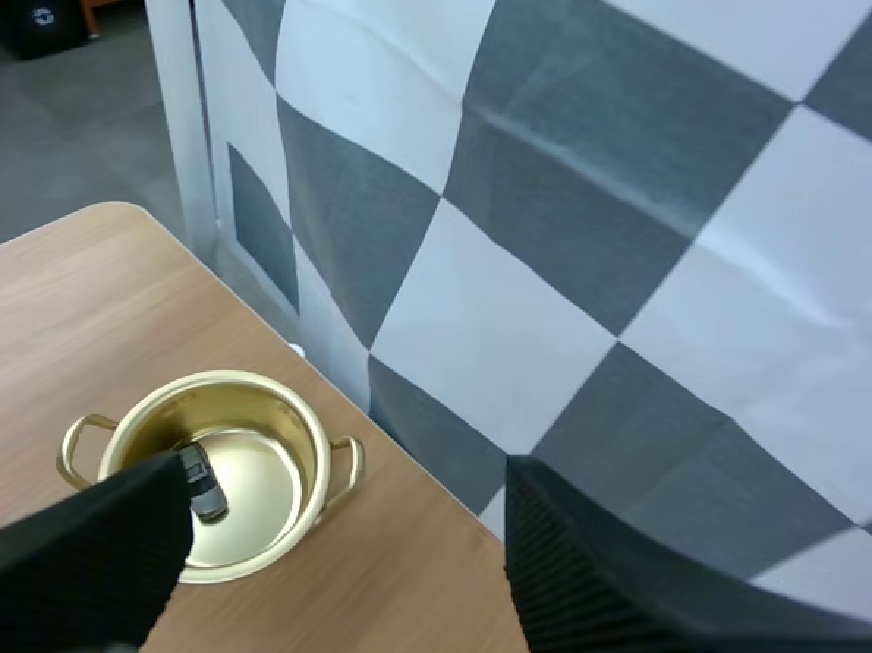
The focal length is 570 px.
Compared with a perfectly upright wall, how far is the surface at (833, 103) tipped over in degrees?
4
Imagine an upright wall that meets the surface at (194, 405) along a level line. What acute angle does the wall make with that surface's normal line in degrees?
83
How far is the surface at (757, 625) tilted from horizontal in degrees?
63
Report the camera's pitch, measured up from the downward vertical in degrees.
39
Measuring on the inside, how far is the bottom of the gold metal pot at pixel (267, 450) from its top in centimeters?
6.5
